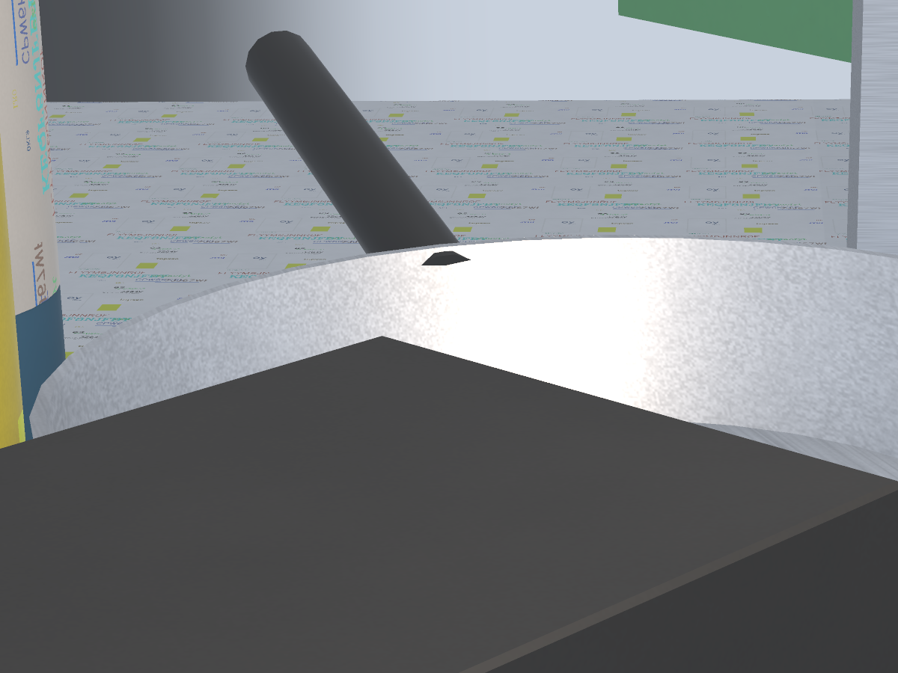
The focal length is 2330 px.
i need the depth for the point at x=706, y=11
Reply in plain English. The point at x=706, y=11 has a depth from the camera of 5.69 m.
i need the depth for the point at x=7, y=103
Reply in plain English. The point at x=7, y=103 has a depth from the camera of 0.55 m.
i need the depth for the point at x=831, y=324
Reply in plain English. The point at x=831, y=324 has a depth from the camera of 0.57 m.
